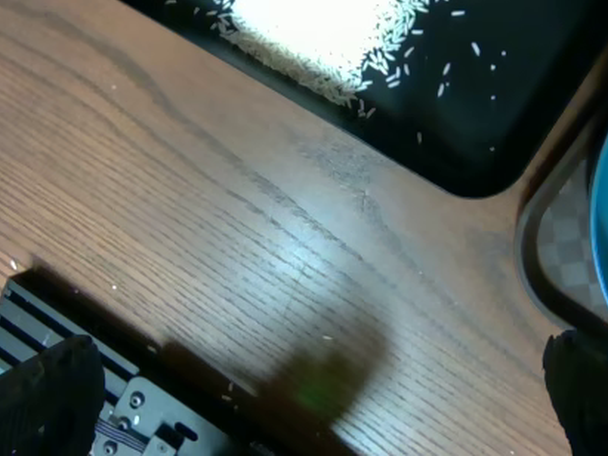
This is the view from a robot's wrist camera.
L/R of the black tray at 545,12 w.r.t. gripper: right
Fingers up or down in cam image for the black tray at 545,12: up
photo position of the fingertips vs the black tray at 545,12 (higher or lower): lower
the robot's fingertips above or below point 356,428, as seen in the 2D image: above
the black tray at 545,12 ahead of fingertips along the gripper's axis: 187 mm
